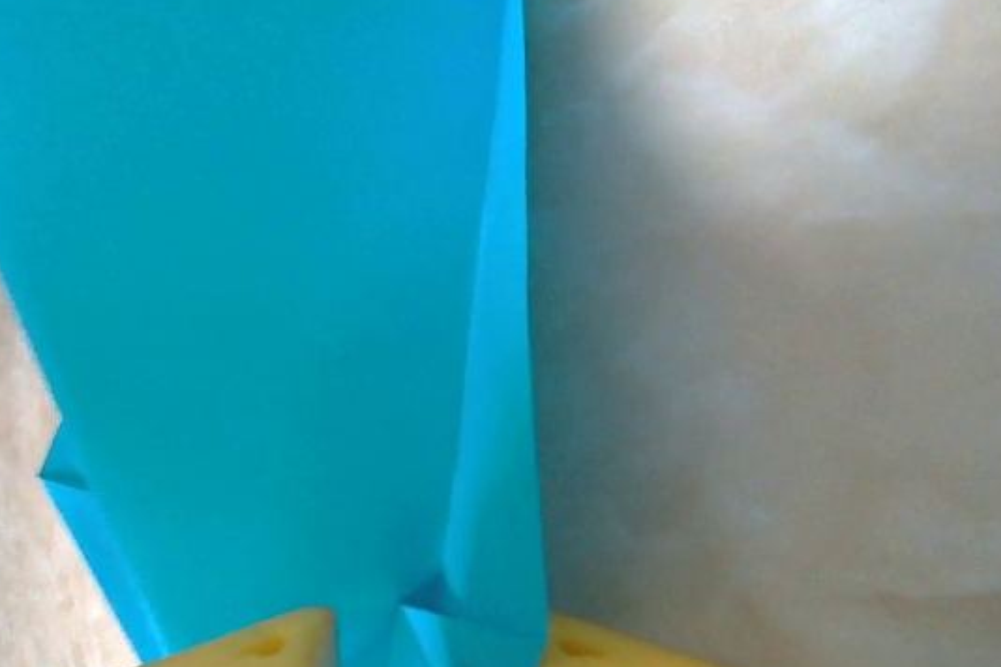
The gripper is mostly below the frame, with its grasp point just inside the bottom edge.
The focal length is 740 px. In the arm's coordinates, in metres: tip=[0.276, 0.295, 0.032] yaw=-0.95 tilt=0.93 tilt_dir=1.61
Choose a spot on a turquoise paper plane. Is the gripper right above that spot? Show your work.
Turquoise paper plane: at (239, 158)
Spot straight below the gripper: (425, 646)
Gap right in the picture ≈ -0.014 m
Gap up in the picture ≈ 0.062 m
Picture right, in the arm's axes = (cos(yaw), sin(yaw)) = (cos(-0.95), sin(-0.95)) = (0.582, -0.813)
Picture up, in the arm's axes = (-sin(yaw), cos(yaw)) = (0.813, 0.582)
Move = gap right · picture right + gap up · picture up = -0.014 · (0.582, -0.813) + 0.062 · (0.813, 0.582) = (0.042, 0.047) m
Goal = tip + move = (0.276, 0.295) + (0.042, 0.047) = (0.318, 0.342) m
Length of the move = √(0.042² + 0.047²) = 0.063 m
Lined up (within 0.02 m)? 0.063 ≥ 0.02, so no
